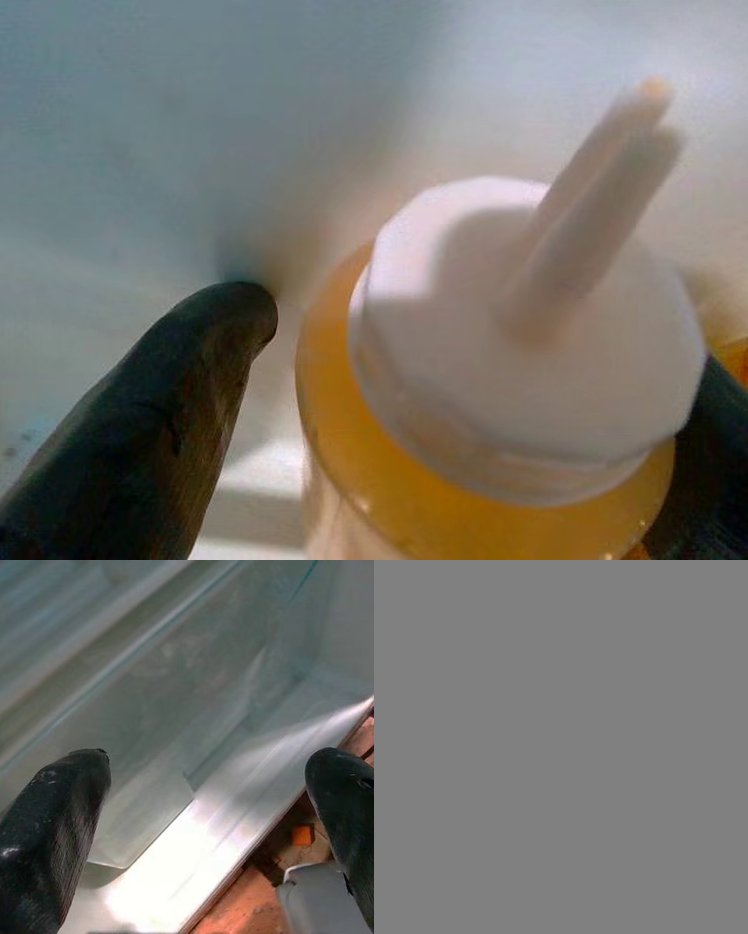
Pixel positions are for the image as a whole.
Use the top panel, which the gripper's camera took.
The camera sees the spot at <415, 476> at a depth of six centimetres.
The scene depth at the spot at <469, 240> is six centimetres.
distance from the spot at <469, 240> to the spot at <177, 348> is roughly four centimetres
The spot at <177, 348> lies at roughly seven centimetres from the camera.
